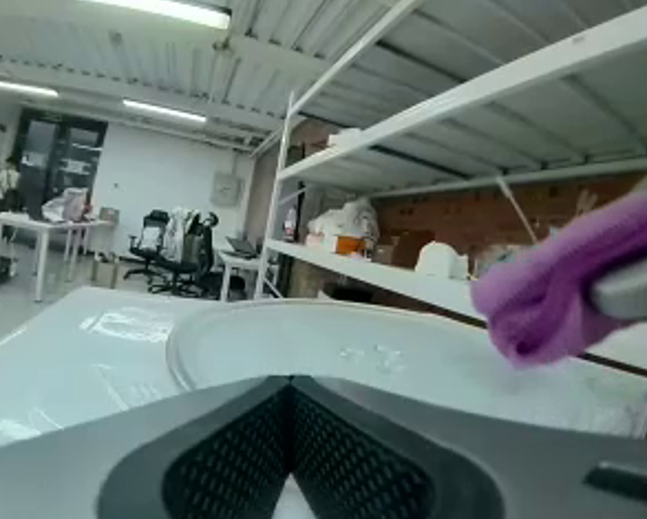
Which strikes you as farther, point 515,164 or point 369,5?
point 369,5

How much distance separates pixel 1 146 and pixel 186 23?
452.8 cm

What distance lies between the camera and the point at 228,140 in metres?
4.811

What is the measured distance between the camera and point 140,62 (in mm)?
3357

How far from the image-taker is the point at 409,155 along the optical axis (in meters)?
1.214

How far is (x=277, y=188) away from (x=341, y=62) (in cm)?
88.2

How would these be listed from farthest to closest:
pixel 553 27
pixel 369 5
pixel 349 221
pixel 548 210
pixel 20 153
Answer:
1. pixel 20 153
2. pixel 369 5
3. pixel 349 221
4. pixel 548 210
5. pixel 553 27

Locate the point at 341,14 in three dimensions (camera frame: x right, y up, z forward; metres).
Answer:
(0.188, 1.998, 2.311)

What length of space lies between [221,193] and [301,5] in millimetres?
3186

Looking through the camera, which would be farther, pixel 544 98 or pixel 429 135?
pixel 429 135

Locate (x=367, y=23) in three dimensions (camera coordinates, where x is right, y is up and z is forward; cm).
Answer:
(41.4, 196.1, 238.6)

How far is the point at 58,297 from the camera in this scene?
286.7 cm

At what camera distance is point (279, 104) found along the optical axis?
172.73 inches

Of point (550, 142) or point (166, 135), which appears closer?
point (550, 142)

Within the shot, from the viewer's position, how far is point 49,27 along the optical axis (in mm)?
2433

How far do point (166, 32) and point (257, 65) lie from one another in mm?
1102

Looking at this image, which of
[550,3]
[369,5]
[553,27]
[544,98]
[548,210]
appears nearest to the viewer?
[544,98]

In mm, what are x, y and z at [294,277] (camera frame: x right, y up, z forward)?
(-241, -152, 2830)

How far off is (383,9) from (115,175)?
4.437 m

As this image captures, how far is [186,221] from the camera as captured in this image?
4.133 metres

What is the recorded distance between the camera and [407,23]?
3.210 ft

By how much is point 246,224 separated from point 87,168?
2750 millimetres

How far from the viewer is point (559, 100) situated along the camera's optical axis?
599 millimetres
